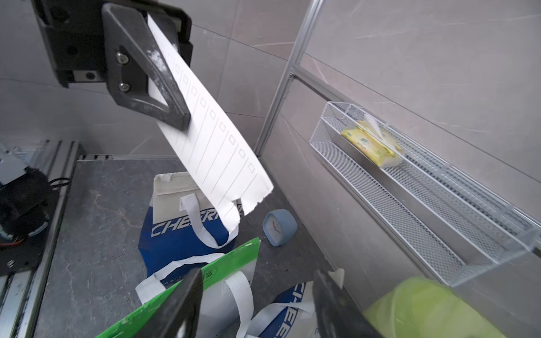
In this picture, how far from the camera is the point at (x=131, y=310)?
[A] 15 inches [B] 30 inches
A
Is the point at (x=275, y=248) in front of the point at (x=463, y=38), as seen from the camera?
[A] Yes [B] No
B
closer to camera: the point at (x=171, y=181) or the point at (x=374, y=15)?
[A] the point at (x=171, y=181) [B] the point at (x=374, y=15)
A
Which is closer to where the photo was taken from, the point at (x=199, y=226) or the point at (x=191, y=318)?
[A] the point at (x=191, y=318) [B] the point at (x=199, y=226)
A
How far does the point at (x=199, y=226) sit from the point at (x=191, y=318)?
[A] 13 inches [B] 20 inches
A
